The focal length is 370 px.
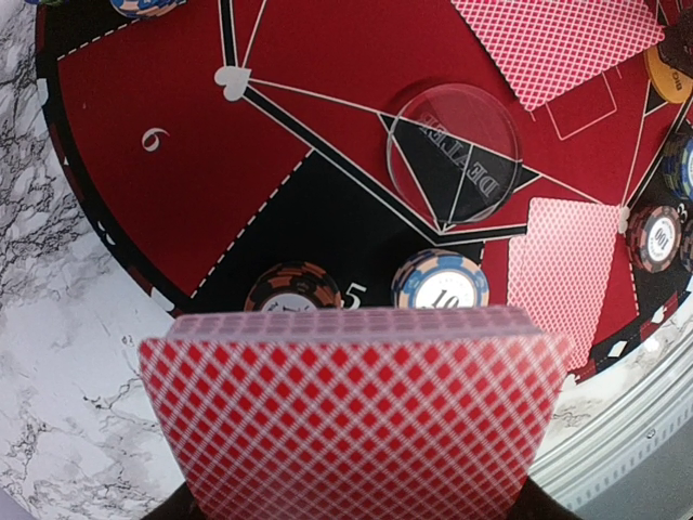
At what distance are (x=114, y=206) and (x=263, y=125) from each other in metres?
0.08

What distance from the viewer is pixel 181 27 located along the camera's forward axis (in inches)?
4.89

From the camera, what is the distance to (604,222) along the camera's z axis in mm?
165

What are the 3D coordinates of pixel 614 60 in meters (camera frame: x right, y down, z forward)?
(0.139, -0.110, 0.139)

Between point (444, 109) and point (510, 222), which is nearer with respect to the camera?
point (444, 109)

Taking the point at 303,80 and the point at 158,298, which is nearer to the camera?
the point at 303,80

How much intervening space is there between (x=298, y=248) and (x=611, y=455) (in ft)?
1.02

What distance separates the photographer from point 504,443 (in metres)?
0.05

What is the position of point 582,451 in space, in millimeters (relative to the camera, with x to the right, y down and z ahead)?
(181, 145, 226)

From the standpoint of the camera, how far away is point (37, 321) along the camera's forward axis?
0.524 feet

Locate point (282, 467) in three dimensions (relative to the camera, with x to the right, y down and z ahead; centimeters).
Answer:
(-1.1, 3.1, 5.0)

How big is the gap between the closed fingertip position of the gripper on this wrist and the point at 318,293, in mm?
71

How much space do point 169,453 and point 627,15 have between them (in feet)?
1.24

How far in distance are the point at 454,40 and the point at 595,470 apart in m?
0.34

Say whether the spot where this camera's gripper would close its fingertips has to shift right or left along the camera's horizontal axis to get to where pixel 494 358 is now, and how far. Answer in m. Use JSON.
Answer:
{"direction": "right", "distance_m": 0.017}

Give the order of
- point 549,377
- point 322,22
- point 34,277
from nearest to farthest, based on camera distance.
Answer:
point 549,377
point 322,22
point 34,277

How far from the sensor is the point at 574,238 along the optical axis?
0.17 metres

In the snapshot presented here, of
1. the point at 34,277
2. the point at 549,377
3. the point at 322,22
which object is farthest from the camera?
the point at 34,277

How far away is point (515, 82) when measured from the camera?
5.60 inches

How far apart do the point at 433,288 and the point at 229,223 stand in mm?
91

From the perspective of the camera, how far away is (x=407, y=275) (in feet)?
0.48

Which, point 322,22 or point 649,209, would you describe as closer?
point 322,22

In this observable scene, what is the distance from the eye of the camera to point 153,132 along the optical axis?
0.14 metres

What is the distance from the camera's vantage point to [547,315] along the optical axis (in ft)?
0.58

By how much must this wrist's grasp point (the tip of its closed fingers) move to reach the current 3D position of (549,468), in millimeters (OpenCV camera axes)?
(151, 102, 133)

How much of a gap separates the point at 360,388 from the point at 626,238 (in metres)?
0.20

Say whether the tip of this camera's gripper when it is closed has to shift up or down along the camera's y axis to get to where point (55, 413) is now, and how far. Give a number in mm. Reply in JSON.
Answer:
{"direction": "down", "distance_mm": 47}
